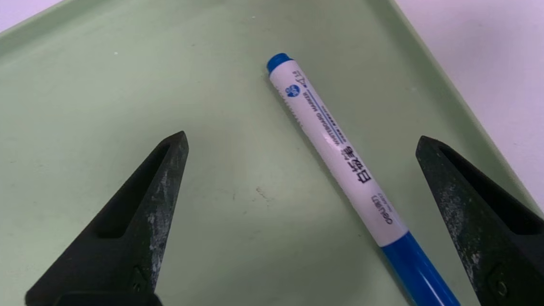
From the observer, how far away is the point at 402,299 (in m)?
0.14

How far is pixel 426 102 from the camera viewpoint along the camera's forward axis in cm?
16.1

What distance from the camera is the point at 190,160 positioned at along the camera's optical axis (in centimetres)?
17.0

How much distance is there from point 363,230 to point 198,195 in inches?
3.43

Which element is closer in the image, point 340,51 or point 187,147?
point 187,147

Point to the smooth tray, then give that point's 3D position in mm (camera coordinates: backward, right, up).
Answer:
(92, 75), at (-188, -108, 47)

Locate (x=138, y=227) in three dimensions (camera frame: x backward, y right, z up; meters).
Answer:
(-0.077, -0.033, -0.018)

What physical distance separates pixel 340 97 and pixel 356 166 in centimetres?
4.3

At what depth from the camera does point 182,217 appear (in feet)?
0.54

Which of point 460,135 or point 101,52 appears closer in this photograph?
point 460,135

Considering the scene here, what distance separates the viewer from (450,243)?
0.480ft

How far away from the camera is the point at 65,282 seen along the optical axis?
64 mm

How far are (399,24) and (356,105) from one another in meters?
0.05

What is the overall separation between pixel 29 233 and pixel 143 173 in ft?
0.42

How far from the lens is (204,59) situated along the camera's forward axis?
0.18 meters

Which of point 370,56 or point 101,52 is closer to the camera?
point 370,56

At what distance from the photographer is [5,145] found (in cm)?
18.5

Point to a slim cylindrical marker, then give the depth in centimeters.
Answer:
[339, 164], 14.5 centimeters

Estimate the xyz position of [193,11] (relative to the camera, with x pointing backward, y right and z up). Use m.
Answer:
(-0.188, -0.048, 0.086)
